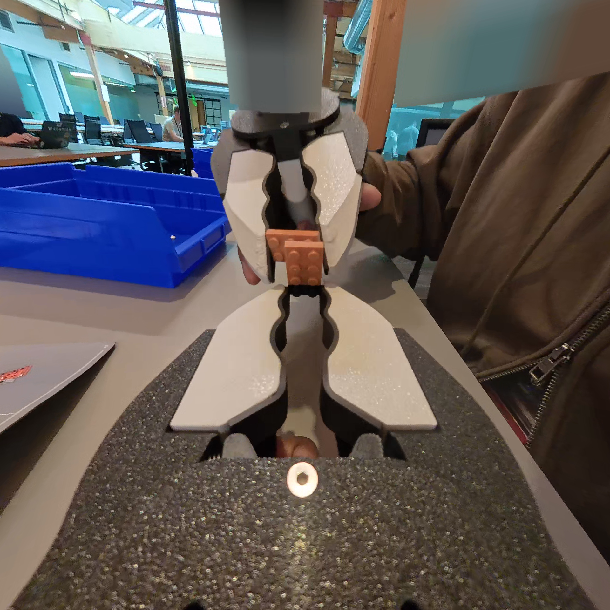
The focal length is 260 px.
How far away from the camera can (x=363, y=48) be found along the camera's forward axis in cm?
477.9

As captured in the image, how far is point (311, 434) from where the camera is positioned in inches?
7.22

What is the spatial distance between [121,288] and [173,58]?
1449mm

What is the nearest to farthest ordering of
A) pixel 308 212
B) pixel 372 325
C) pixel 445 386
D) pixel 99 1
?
pixel 445 386 < pixel 372 325 < pixel 308 212 < pixel 99 1

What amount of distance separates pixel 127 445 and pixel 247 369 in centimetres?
3.3

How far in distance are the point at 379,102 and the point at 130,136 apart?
432.2cm

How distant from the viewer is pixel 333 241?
118mm

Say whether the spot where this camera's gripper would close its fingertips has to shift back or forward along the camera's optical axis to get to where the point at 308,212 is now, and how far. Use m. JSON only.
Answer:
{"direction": "forward", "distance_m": 0.045}

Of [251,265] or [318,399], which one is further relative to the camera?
[318,399]

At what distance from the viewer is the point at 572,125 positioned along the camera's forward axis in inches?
7.53

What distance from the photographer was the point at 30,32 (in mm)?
4619

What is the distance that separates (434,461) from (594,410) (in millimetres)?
188

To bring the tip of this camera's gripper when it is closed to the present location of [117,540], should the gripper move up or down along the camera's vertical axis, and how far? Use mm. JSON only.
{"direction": "down", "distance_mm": 49}

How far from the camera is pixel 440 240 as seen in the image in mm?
365

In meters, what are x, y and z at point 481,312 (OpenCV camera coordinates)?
(0.175, 0.008, 0.253)

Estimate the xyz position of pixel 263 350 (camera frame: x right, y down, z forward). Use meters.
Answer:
(-0.014, 0.015, 0.085)

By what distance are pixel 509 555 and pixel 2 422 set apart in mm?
220

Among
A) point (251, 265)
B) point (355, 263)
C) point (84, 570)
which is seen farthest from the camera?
point (355, 263)

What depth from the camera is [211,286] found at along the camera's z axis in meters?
0.343

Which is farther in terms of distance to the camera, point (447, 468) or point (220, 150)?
point (220, 150)

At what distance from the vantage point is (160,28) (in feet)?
15.918

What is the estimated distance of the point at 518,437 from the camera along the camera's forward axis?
19.3 cm

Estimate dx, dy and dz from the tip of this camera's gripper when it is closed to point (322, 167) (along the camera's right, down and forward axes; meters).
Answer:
(0.010, -0.066, -0.004)

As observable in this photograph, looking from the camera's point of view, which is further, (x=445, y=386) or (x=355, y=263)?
(x=355, y=263)

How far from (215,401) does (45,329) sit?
0.941 feet

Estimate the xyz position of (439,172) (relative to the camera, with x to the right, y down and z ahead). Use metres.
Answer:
(0.177, -0.173, 0.335)

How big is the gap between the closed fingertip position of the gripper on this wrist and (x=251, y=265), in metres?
0.034
